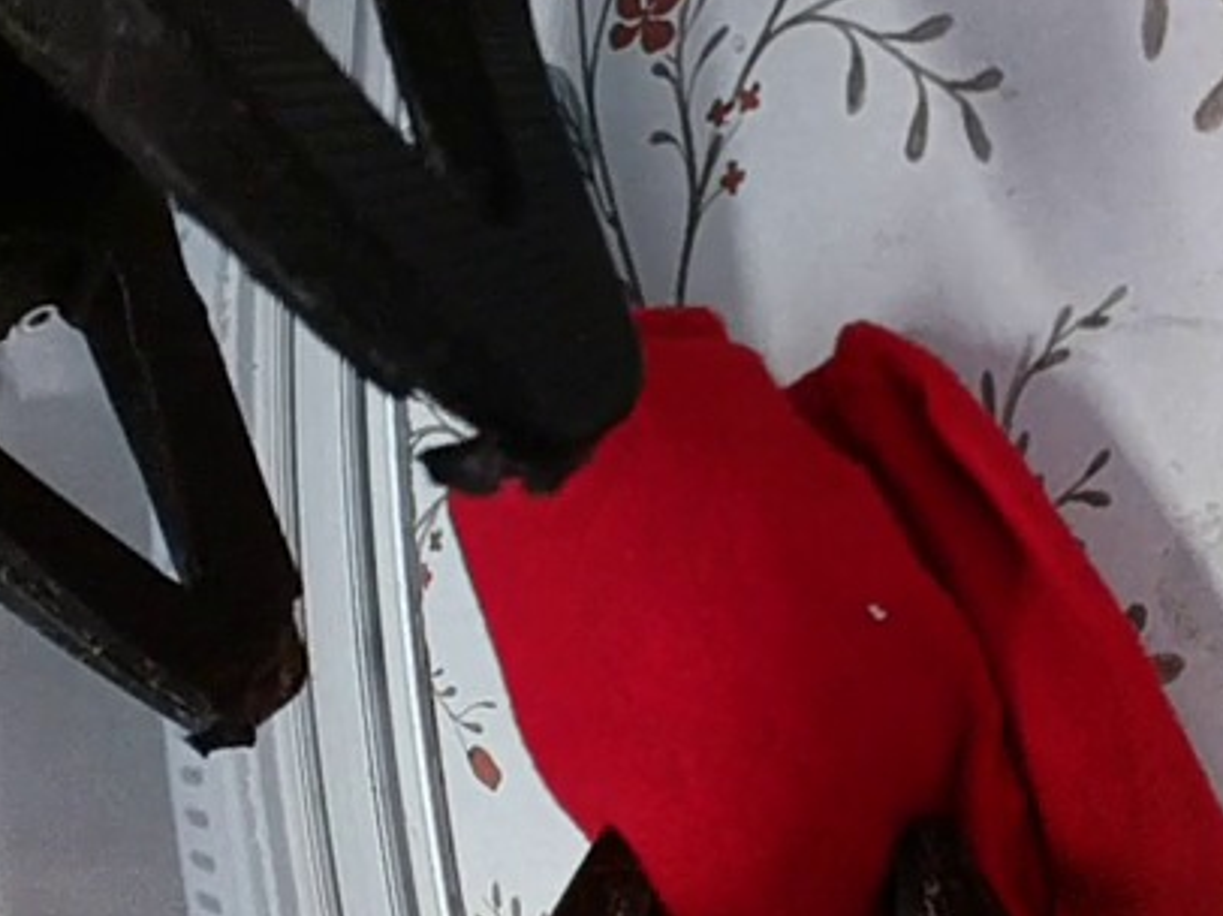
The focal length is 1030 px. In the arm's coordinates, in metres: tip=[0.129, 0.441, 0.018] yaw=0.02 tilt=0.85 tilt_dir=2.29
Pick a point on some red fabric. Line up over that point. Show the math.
Red fabric: at (805, 622)
Spot straight below the gripper: (781, 863)
Gap right in the picture ≈ 0.014 m
Gap up in the picture ≈ 0.027 m
Picture right, in the arm's axes = (cos(yaw), sin(yaw)) = (cos(0.02), sin(0.02)) = (1.000, 0.020)
Picture up, in the arm's axes = (-sin(yaw), cos(yaw)) = (-0.020, 1.000)
Move = gap right · picture right + gap up · picture up = 0.014 · (1.000, 0.020) + 0.027 · (-0.020, 1.000) = (0.013, 0.027) m
New position = tip + move = (0.129, 0.441) + (0.013, 0.027) = (0.142, 0.468) m
Length of the move = √(0.013² + 0.027²) = 0.030 m
Already lined up (within 0.02 m)? 0.030 ≥ 0.02, so no
